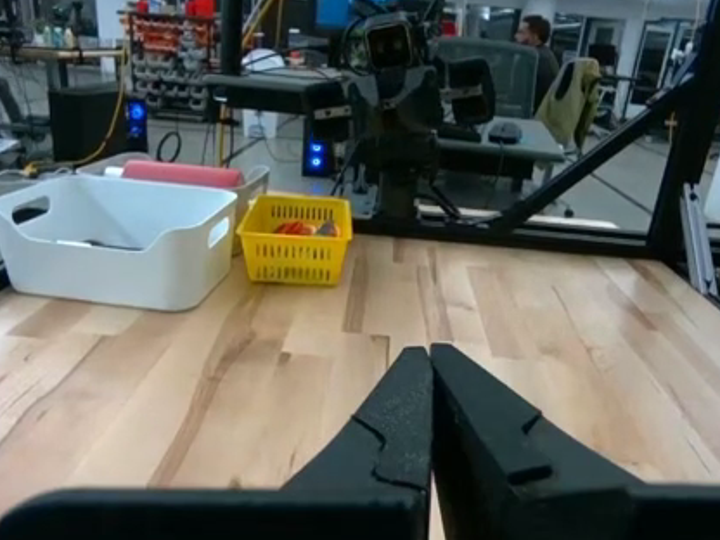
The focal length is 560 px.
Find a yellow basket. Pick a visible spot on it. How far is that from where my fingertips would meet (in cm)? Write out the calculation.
Where the fingertips would meet: pixel (426, 368), depth ≈ 11.0 cm
Yellow basket: pixel (289, 258), depth ≈ 56.6 cm
Forward = object depth - fingertip depth = 56.6 - 11.0 = 45.6 cm
Right of the fingertips ≈ -9.5 cm
Down from the fingertips ≈ -3.1 cm
Straight-line distance = sqrt(forward^2 + right^2 + down^2) = sqrt(45.6^2 + (-9.5)^2 + (-3.1)^2) = 46.7 cm
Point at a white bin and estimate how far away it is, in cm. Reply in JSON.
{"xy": [113, 262], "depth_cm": 48.2}
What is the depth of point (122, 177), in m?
0.627
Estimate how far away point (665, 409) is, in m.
0.422
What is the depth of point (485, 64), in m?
0.539
